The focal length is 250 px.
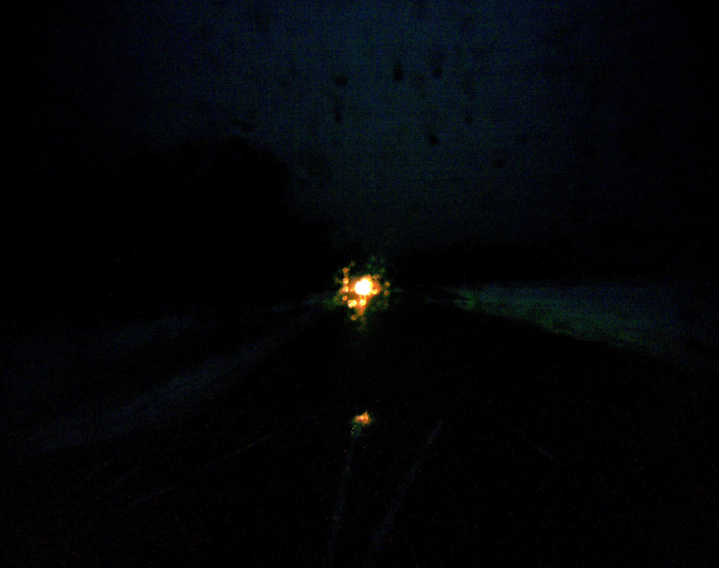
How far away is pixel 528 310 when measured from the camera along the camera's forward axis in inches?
555

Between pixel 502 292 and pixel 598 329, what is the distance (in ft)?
49.4

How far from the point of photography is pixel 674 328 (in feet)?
26.6

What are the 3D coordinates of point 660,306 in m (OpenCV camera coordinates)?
(12.89, 0.87, 10.86)

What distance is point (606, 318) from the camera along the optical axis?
34.0ft

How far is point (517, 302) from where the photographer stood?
17.3m

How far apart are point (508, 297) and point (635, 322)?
10674mm

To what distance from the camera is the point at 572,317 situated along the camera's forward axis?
451 inches

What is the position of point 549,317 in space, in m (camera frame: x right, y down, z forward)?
(8.88, 1.45, 11.91)

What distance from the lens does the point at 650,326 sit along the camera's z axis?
8695mm

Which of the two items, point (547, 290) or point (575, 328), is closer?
point (575, 328)

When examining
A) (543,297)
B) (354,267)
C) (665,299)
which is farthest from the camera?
(354,267)

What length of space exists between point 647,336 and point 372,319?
918cm

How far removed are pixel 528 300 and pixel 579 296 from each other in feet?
9.40

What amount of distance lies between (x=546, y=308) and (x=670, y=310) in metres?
4.47

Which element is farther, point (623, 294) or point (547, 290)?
point (547, 290)

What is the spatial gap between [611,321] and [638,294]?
9346 millimetres

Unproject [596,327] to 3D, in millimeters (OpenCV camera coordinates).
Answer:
(8772, 1516, 9414)

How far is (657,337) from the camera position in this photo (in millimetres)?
7482

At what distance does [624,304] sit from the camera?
40.3 ft

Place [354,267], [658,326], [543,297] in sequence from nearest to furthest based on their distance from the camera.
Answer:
[658,326], [543,297], [354,267]

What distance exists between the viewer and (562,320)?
433 inches

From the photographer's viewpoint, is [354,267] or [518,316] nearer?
[518,316]
